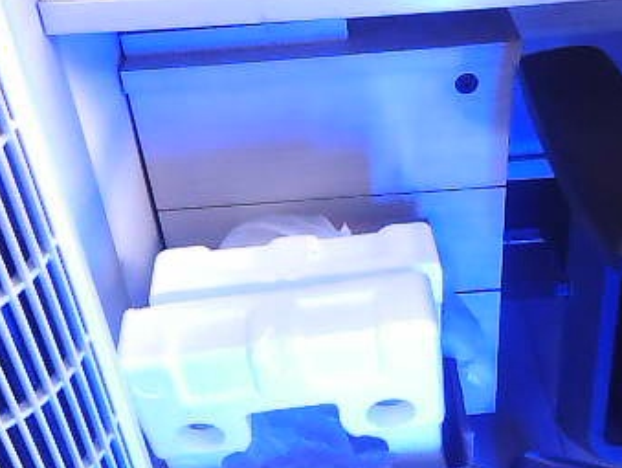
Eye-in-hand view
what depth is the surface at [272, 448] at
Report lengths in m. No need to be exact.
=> 0.85 meters
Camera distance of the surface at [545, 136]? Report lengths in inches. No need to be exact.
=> 25 inches
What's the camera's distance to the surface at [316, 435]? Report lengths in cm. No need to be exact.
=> 84 centimeters
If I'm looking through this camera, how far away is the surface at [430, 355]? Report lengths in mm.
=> 721 millimeters
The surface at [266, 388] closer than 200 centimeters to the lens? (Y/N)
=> Y
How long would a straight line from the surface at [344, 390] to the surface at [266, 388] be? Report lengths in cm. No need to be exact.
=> 7 centimeters
